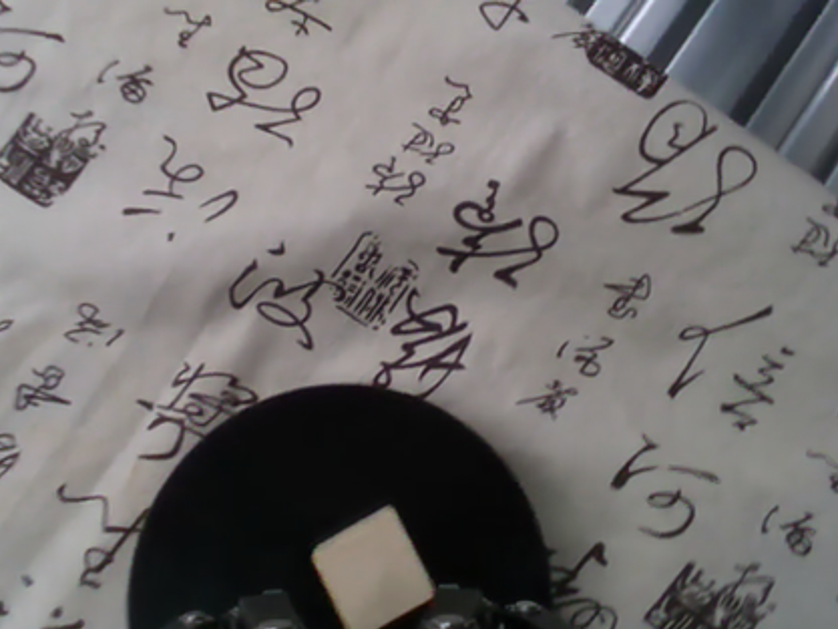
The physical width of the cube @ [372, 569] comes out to 3.1 centimetres.
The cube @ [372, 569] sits 29.0 centimetres from the camera.
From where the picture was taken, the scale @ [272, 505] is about 32.0 centimetres away.
